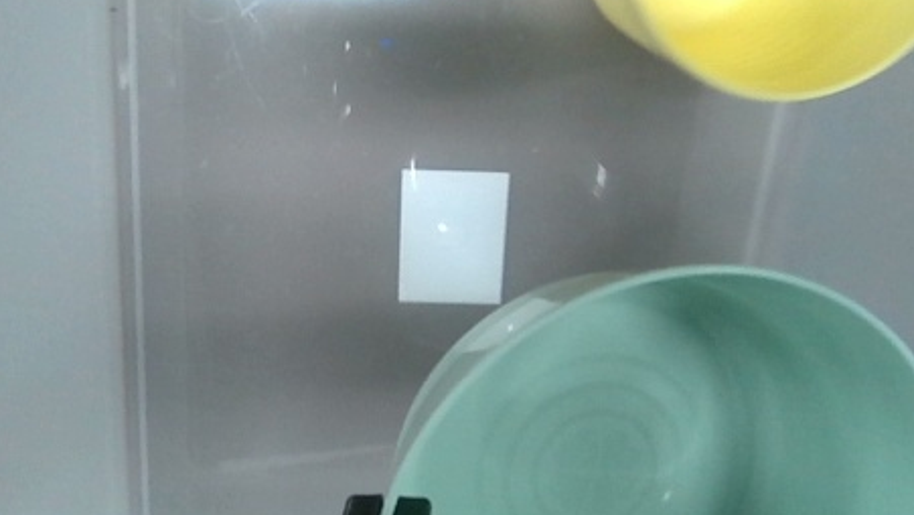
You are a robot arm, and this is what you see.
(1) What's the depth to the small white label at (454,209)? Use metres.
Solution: Maybe 0.262 metres.
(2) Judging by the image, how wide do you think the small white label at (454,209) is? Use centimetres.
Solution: About 3.5 centimetres across.
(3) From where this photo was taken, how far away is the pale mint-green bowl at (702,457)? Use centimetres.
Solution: Its depth is about 20.9 centimetres.
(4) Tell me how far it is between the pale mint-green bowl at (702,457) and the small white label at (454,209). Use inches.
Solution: Straight line: 4.3 inches.
